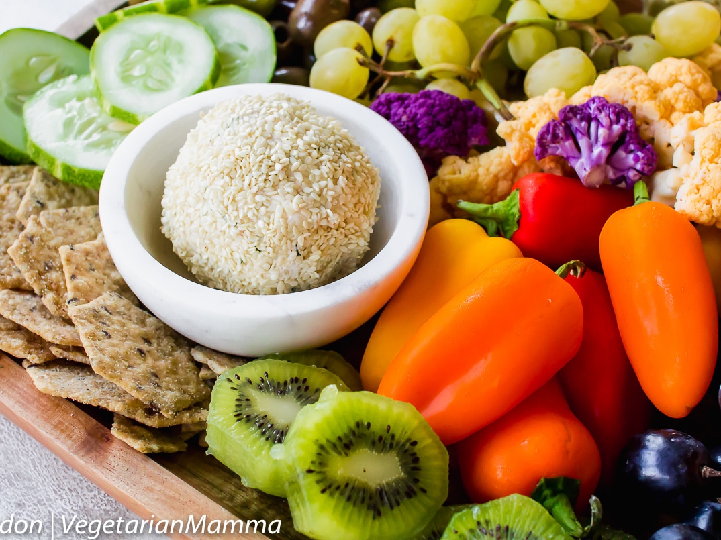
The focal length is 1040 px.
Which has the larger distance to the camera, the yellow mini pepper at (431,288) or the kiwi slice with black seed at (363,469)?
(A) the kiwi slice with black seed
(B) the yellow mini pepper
B

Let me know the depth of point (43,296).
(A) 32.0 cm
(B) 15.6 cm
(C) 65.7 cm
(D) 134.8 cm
A

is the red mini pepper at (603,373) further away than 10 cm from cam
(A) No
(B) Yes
B

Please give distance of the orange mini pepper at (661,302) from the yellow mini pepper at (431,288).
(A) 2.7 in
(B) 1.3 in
A

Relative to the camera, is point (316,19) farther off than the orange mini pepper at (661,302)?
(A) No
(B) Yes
B

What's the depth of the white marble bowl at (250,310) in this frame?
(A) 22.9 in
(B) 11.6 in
B

